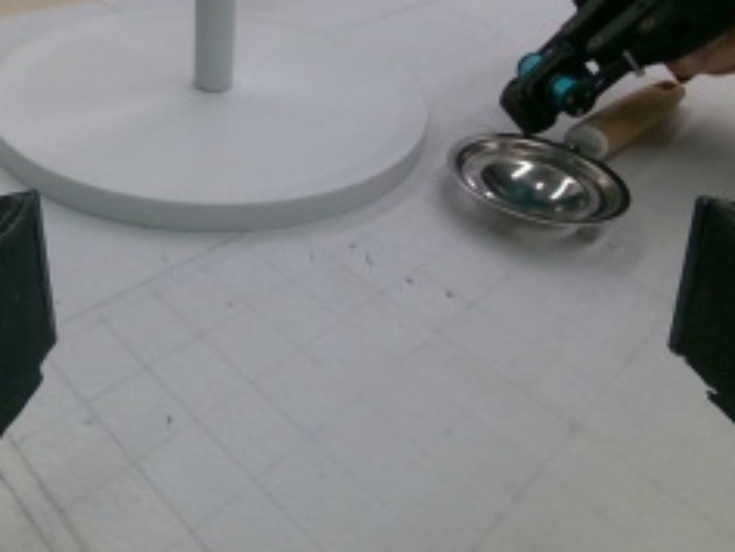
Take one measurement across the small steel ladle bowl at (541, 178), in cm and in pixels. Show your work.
Actual size ≈ 7.0 cm
Opposite edges: (455, 161), (627, 204)
Apparent size = √((627 - 455)² + (204 - 161)²) = 177 px
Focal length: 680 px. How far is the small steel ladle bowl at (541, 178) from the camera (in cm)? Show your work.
Distance from the camera = focal length · actual size / apparent size = 680 · 7.0 / 177 = 26.9 cm
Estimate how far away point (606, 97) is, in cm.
39.4
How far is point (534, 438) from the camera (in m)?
0.188
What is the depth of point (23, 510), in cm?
15.7
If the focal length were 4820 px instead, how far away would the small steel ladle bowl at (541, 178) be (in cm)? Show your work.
Distance from the camera = focal length · actual size / apparent size = 4820 · 7.0 / 177 = 190.6 cm
